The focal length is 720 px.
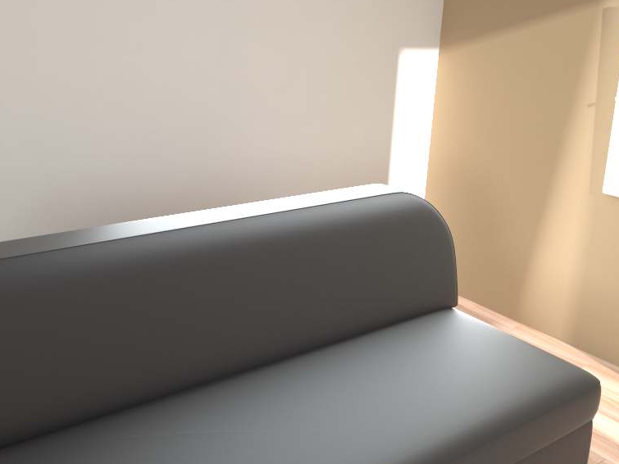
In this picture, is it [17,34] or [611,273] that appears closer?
[17,34]

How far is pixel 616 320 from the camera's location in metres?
3.23

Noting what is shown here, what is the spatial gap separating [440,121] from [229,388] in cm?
230

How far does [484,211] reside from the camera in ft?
12.1

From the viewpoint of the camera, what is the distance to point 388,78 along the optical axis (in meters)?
3.57

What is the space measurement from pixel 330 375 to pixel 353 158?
1.71 m

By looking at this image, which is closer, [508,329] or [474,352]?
[474,352]

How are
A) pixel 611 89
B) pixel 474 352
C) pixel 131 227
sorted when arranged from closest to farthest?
pixel 131 227 → pixel 474 352 → pixel 611 89

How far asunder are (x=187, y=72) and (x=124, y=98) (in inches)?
11.4

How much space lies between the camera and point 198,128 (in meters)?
2.97

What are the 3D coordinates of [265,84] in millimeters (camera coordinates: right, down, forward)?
(-194, -648, 3115)

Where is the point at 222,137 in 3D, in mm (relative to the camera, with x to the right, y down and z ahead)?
(-372, -405, 3056)

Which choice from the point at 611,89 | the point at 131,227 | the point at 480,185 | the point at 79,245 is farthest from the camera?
the point at 480,185

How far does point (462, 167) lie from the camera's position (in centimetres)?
375

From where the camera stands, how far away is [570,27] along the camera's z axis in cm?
315

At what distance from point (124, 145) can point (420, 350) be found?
138 centimetres

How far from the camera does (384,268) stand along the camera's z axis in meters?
2.40

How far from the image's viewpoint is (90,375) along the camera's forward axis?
5.83 ft

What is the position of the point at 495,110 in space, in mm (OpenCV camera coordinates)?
(911, -598, 3529)

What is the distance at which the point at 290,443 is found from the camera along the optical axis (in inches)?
68.7

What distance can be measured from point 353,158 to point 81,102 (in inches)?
56.4

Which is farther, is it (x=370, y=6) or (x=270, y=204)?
(x=370, y=6)

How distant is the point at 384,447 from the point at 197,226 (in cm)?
80
